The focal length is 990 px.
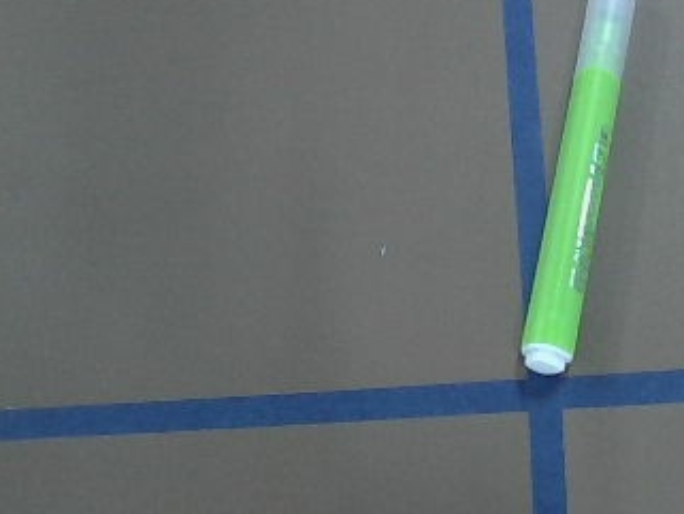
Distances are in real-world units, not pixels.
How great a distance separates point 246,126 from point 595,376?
148 mm

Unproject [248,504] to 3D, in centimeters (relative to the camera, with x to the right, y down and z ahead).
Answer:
(-2.8, 7.5, 30.0)

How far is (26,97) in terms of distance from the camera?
0.379 metres

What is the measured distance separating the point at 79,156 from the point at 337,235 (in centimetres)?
10.0

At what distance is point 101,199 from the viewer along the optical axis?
1.163ft

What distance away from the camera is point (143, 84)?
0.368 metres

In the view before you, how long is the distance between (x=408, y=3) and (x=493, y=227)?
91 millimetres

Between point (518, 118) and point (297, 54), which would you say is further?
point (297, 54)

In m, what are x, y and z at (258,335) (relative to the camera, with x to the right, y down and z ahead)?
(-0.026, 0.025, 0.320)

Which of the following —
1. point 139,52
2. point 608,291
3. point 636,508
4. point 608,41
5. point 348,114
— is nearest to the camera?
point 636,508

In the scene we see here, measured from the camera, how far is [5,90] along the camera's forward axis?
1.254ft

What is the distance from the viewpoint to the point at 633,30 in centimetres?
32.7

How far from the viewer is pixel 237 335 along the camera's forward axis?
1.056 feet

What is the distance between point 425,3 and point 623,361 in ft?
0.476

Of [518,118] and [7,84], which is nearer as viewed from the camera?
[518,118]

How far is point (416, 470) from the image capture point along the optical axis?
290 millimetres

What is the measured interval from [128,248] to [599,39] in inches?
6.68

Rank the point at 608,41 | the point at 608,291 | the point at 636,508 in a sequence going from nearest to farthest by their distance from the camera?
the point at 636,508
the point at 608,291
the point at 608,41

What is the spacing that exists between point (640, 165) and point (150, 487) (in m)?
0.183

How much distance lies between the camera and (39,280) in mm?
348

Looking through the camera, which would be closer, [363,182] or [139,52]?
[363,182]

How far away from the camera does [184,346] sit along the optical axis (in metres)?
0.325

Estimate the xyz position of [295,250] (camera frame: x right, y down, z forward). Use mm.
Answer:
(-15, -2, 328)
